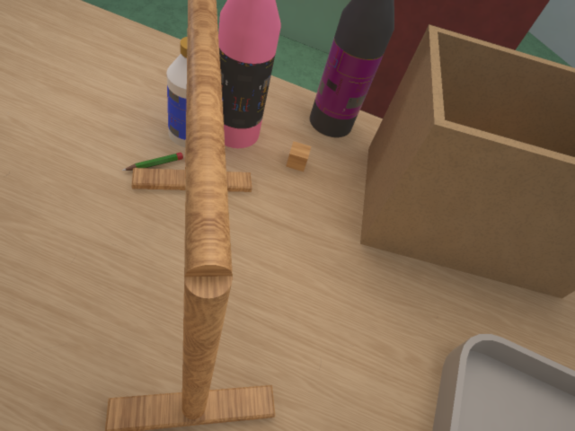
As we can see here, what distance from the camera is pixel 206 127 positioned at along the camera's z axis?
0.25 m

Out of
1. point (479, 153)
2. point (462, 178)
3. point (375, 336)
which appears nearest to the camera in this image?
point (479, 153)

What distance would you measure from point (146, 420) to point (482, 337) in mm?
373

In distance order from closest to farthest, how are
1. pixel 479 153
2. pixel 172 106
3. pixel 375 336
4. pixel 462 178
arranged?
pixel 479 153 → pixel 462 178 → pixel 375 336 → pixel 172 106

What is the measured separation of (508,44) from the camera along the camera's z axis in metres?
1.64

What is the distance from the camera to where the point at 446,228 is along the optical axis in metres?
0.54

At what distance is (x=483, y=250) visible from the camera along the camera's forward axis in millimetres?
556

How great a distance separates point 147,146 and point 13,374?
333 millimetres

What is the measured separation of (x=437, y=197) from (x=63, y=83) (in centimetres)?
57.7

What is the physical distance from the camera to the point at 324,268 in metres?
0.56

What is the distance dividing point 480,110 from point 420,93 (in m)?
0.17

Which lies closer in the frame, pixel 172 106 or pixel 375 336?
pixel 375 336

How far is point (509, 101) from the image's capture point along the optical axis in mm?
593

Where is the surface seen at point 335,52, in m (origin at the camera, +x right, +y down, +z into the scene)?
(0.069, -0.233, 0.611)

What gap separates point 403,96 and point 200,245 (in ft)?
1.48

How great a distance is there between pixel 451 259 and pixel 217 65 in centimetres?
42.6

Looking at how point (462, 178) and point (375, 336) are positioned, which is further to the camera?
point (375, 336)

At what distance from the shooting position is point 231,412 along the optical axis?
1.381 ft

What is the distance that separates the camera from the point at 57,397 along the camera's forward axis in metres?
0.41

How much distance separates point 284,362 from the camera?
0.47m

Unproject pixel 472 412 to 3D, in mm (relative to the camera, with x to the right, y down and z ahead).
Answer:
(207, 221, 479)

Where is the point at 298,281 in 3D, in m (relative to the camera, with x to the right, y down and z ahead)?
(0.014, 0.083, 0.537)
